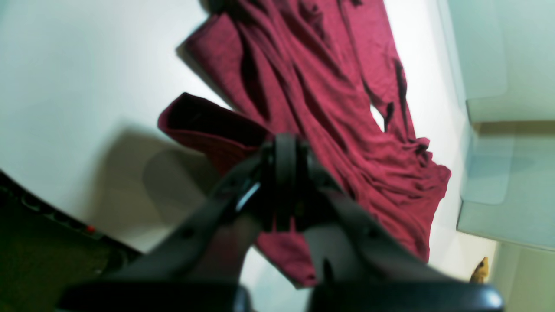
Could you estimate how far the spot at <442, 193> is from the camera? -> The estimated depth of the spot at <442, 193> from the camera is 59.0 cm.
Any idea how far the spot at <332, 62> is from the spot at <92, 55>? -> The 3D distance between the spot at <332, 62> and the spot at <92, 55> comes to 24.6 cm.
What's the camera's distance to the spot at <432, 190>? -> From the lens, the spot at <432, 190> is about 54.9 cm away.
